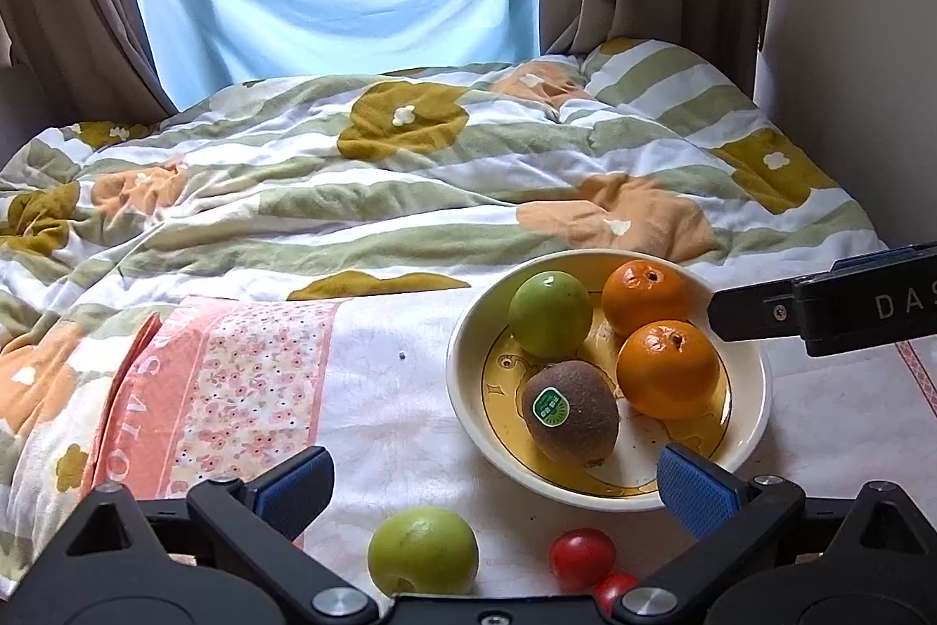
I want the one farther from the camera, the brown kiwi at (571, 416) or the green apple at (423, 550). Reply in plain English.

Of the two, the brown kiwi at (571, 416) and the green apple at (423, 550), the farther is the brown kiwi.

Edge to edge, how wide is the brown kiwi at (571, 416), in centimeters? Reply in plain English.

In reality, the brown kiwi at (571, 416) is 4.9 centimeters wide.

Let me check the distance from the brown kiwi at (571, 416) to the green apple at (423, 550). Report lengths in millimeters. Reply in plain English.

The segment joining the brown kiwi at (571, 416) and the green apple at (423, 550) has a length of 102 millimeters.

